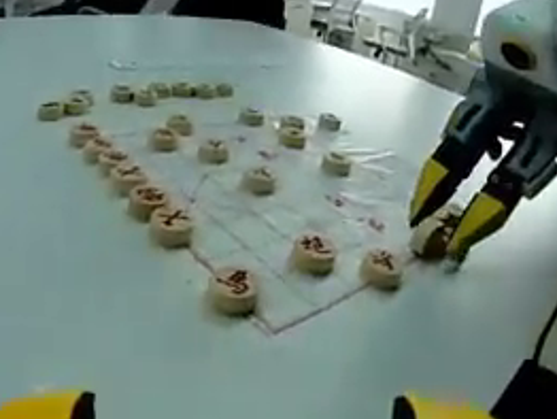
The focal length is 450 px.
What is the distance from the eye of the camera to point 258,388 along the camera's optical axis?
0.588 ft

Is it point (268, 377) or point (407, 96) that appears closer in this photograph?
point (268, 377)

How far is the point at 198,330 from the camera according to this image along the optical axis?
20.1cm

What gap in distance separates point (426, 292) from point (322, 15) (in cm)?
468.5

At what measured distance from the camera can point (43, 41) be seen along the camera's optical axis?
67.5cm

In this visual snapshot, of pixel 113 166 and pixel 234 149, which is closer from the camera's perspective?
pixel 113 166

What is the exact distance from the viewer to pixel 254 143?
16.41 inches

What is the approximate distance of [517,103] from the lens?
288 millimetres

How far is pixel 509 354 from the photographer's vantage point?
0.225 metres

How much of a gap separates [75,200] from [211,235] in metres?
0.093

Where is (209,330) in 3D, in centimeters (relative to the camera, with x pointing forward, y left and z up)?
(20.3, 3.1, -5.7)

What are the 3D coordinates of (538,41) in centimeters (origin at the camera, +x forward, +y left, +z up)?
(22.7, -16.2, 10.0)

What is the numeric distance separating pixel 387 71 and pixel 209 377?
0.954 m

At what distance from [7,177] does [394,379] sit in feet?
0.912

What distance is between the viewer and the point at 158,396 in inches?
6.42

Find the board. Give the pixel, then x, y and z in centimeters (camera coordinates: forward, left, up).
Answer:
(251, 203), at (31.7, 1.9, 0.4)

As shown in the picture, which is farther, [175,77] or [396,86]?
[396,86]

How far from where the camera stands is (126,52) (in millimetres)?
671
